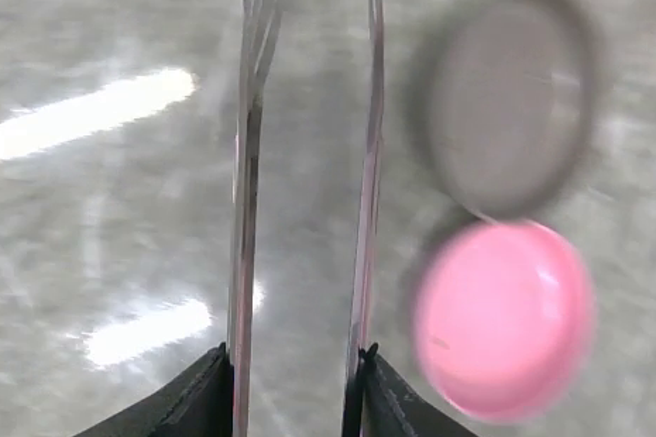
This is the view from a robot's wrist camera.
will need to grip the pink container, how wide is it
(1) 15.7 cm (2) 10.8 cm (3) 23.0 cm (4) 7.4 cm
2
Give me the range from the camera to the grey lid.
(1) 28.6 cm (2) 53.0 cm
1
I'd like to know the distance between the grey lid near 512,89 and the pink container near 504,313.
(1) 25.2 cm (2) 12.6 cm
2
